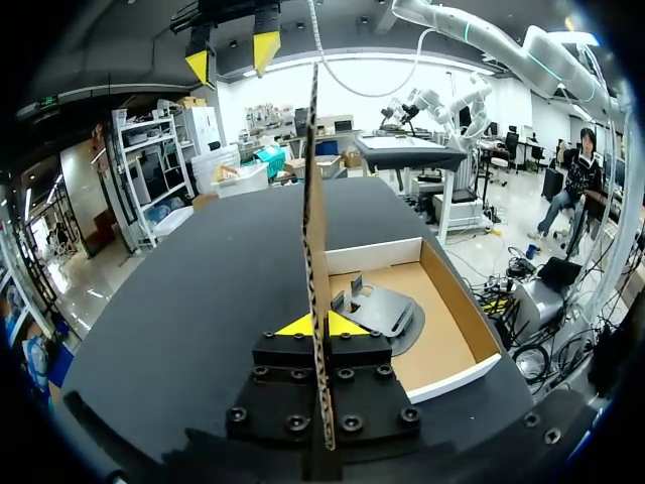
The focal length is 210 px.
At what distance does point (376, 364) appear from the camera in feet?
0.234

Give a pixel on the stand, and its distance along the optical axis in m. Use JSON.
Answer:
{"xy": [378, 308], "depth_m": 0.201}

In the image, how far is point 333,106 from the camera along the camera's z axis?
4123mm

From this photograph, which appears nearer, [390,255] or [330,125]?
[390,255]

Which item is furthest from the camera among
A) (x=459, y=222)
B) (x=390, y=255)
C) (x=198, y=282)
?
(x=459, y=222)

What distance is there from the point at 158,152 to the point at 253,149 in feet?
7.243

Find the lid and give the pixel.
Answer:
(313, 202)

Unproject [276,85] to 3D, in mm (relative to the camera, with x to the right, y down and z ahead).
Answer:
(-1114, -3541, 3971)

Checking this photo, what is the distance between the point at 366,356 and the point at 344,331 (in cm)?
1.9

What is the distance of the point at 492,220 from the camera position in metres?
1.733

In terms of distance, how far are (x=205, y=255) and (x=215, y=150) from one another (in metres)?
1.653

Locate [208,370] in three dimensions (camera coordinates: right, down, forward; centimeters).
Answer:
(-12.5, 14.4, 17.0)

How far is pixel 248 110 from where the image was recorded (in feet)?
14.067

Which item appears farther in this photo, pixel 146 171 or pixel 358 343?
pixel 146 171

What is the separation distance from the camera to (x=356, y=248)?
0.272m

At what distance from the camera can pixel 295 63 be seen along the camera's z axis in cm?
352.8

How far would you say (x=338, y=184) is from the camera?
26.10 inches

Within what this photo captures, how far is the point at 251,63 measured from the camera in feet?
10.821

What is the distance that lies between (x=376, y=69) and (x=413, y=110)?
3.802 metres
